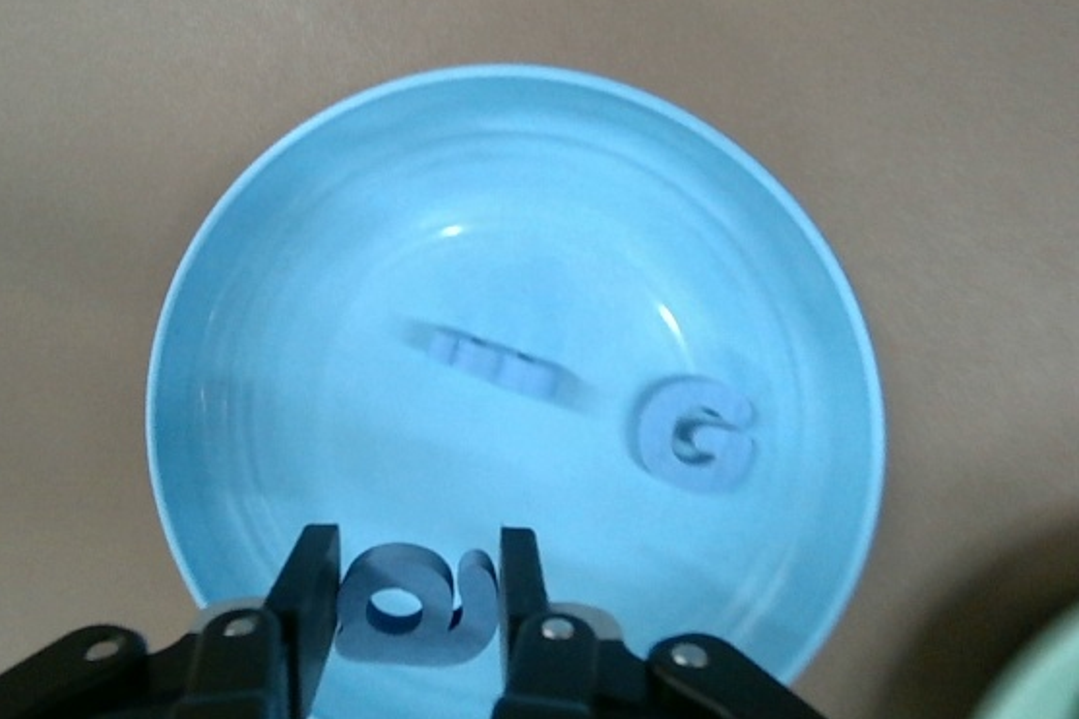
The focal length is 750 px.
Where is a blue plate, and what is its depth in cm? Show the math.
Pixel: (508, 295)
Edges: (165, 308), (880, 401)
Span in the image = √((880 − 165)² + (401 − 308)²) = 721 px
Actual span ≈ 18.9 cm
Distance = focal length × actual span ÷ span in the image = 750 × 18.9 ÷ 721 = 19.7 cm
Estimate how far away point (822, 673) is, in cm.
21.5
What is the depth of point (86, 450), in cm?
24.7
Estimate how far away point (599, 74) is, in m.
0.213
